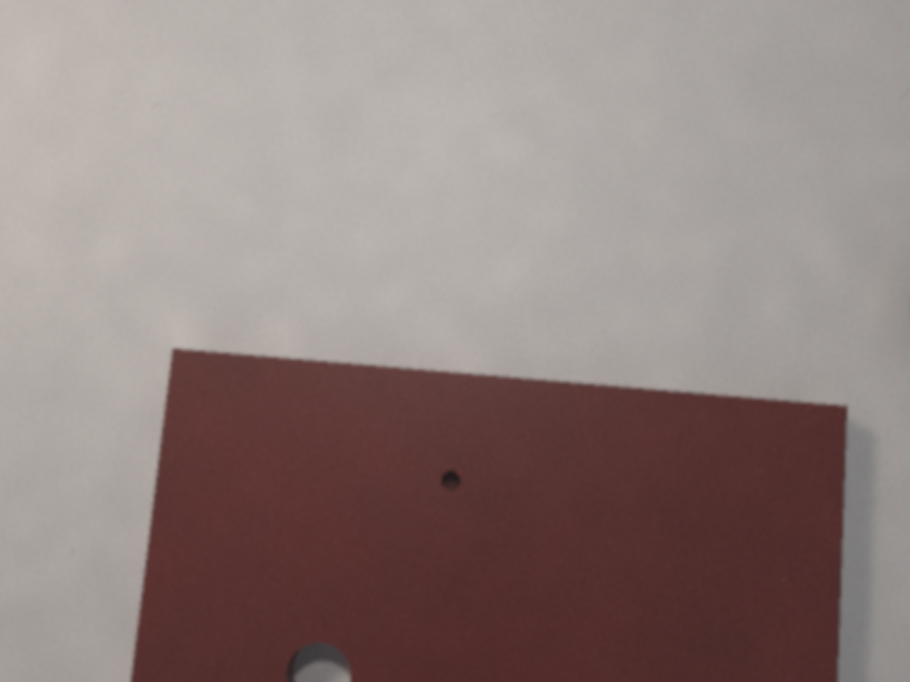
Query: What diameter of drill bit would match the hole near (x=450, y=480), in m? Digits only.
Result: 0.005
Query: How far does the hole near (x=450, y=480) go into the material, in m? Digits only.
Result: 0.005
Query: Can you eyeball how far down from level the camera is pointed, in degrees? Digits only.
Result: 79
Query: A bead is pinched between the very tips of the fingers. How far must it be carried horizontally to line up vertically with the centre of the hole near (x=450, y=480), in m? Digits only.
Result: 0.044
